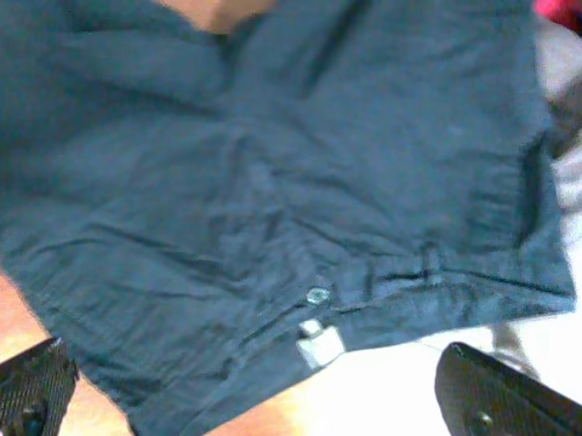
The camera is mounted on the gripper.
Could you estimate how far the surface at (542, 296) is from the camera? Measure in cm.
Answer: Estimated at 35.7 cm.
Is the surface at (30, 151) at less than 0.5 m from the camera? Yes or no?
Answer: Yes.
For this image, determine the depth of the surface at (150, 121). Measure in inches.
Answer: Its depth is about 15.2 in.
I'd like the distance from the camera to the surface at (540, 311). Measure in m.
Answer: 0.364 m, roughly.
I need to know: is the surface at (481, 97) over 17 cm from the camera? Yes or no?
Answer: Yes.
